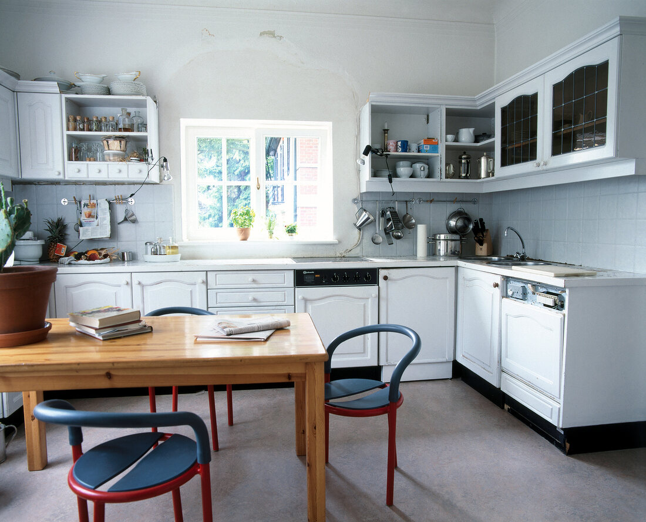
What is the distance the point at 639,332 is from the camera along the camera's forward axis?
86.4 inches

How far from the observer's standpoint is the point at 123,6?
10.9ft

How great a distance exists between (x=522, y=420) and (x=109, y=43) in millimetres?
3965

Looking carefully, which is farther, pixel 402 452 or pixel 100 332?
pixel 402 452

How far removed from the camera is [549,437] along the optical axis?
2338 millimetres

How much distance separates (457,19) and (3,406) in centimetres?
431

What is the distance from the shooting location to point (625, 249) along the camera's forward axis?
246 centimetres

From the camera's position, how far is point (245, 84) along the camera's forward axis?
3.51m

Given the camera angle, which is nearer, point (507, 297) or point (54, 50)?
point (507, 297)

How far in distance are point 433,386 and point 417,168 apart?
1.70m

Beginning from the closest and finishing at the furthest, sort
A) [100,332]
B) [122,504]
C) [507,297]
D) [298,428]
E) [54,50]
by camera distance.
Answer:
[100,332] < [122,504] < [298,428] < [507,297] < [54,50]

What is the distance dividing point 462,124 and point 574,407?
252 centimetres

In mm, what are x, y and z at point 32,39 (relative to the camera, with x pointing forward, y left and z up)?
(3299, 2213, 1687)

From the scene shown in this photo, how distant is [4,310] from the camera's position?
145 centimetres

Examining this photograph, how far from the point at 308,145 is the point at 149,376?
281 centimetres

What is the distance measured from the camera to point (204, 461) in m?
1.22

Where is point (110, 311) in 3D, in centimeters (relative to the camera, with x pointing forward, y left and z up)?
(170, 84, -20)

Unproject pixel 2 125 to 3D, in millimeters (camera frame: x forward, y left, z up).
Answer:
(2893, 2141, 907)

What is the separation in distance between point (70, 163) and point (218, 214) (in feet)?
3.78

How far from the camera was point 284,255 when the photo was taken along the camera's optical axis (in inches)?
144

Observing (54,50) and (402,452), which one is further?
(54,50)

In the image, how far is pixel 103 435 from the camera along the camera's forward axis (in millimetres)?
2414

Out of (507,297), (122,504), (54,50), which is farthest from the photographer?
(54,50)
